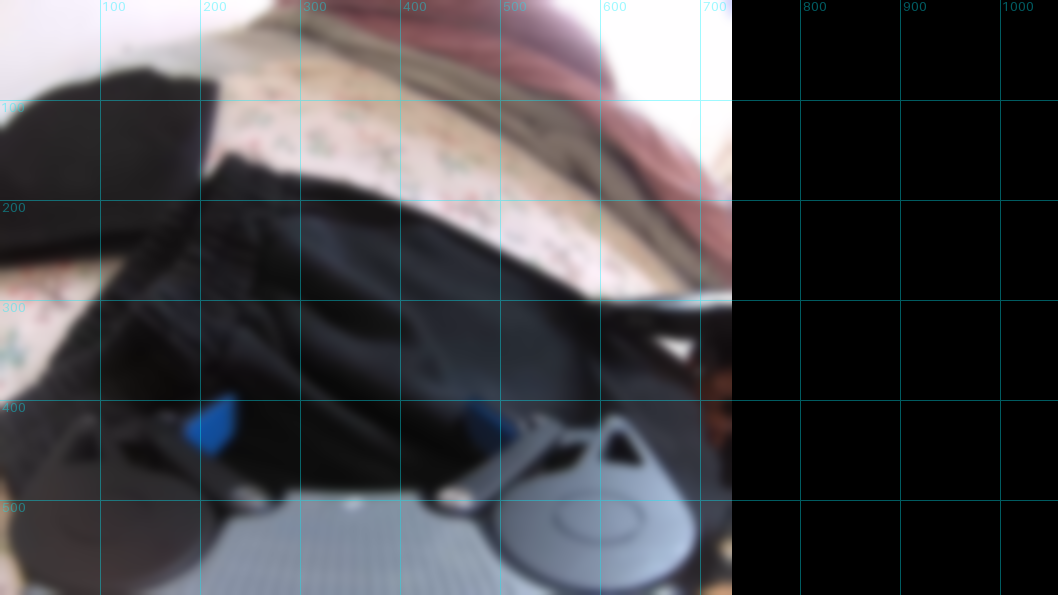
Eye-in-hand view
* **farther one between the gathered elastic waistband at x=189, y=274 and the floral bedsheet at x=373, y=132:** the floral bedsheet
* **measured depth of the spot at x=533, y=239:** 33 cm
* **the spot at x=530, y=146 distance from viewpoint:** 50 cm
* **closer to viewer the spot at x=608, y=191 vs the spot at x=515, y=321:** the spot at x=515, y=321
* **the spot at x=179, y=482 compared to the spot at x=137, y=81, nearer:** the spot at x=179, y=482
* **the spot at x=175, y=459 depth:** 7 cm
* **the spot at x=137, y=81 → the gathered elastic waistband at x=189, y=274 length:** 33 cm
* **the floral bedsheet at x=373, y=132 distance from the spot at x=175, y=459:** 37 cm
